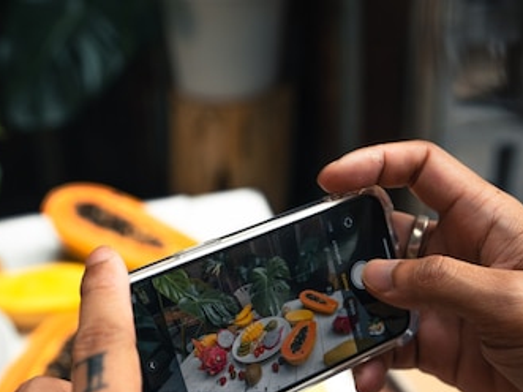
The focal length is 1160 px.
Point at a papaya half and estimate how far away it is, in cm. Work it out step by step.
Position in the image: (109, 223)
Edge pixels: (43, 201), (184, 248)
Apparent size = sqrt((184 - 43)^2 + (248 - 201)^2) = 149 px
True size ≈ 13.6 cm
Distance from the camera = focal length * true size / apparent size = 1160 * 13.6 / 149 = 105.9 cm
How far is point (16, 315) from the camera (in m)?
0.98
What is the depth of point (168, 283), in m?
0.69
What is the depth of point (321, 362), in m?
0.74
